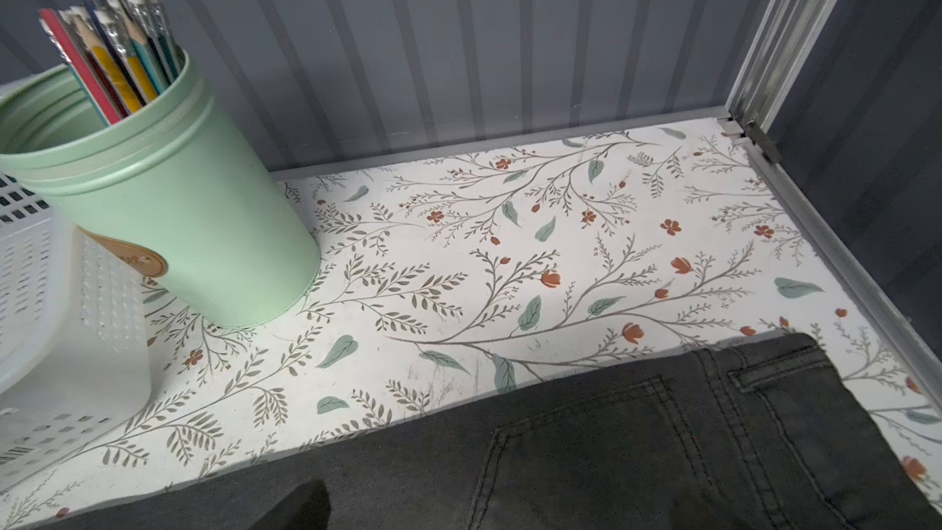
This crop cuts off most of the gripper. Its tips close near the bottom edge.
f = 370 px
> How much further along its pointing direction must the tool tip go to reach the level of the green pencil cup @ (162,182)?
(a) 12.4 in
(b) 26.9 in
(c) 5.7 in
(c) 5.7 in
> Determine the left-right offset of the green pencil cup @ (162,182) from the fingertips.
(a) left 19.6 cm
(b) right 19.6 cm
(a) left 19.6 cm
